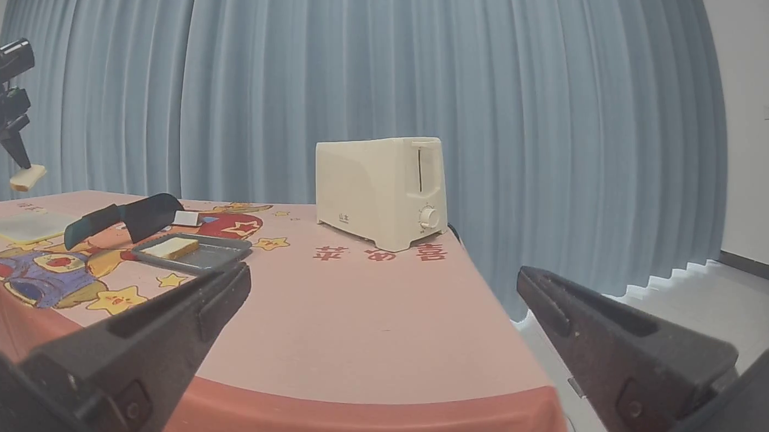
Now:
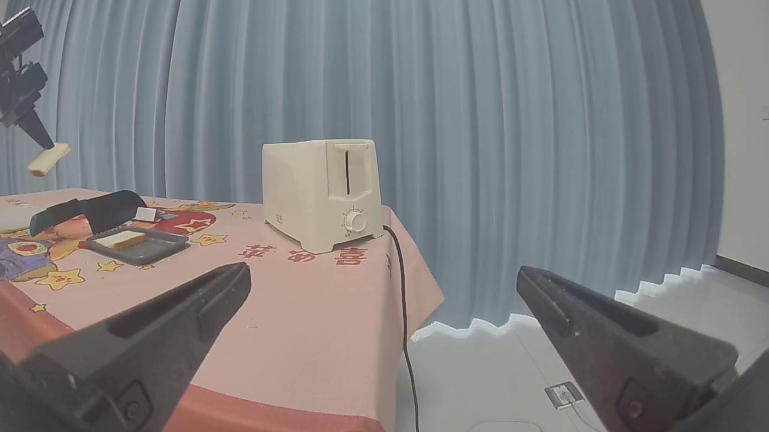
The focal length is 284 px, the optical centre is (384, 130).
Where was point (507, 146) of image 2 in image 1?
[527, 144]
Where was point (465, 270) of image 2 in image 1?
[486, 267]
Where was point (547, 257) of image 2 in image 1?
[563, 253]
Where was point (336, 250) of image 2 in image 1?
[414, 247]
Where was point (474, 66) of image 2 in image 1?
[494, 67]
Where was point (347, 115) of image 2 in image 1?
[369, 115]
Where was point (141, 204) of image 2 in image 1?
[179, 208]
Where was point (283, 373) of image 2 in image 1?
[447, 368]
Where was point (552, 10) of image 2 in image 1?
[567, 12]
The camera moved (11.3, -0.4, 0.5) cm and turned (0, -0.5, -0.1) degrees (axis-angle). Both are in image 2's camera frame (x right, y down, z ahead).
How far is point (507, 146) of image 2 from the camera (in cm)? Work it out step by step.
Match in image 1: (527, 144)
Lens distortion: too large to triangulate
Depth by eye ≈ 118.8 cm
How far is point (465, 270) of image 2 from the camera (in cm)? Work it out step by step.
Match in image 1: (486, 267)
Lens distortion: too large to triangulate
Depth by eye ≈ 117.0 cm
